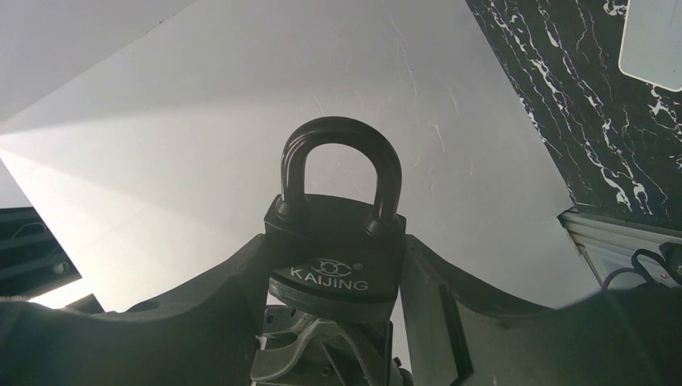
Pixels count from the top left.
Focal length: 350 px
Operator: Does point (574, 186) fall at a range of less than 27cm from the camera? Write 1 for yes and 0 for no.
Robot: 0
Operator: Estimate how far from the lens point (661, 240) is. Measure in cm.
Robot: 49.9cm.
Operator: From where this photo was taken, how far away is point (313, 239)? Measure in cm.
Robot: I'd say 13.1cm.
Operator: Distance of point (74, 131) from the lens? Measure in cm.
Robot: Approximately 69.7cm.
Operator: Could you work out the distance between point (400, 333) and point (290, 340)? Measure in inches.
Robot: It comes to 20.9in.
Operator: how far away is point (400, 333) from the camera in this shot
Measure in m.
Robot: Roughly 0.726m from the viewpoint.
